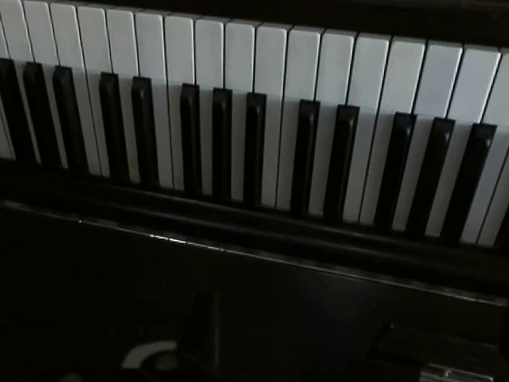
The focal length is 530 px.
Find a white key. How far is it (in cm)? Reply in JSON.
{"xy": [407, 50], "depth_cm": 35.8}
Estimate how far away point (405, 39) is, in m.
0.360
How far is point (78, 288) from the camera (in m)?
0.440
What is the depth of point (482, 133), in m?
0.371
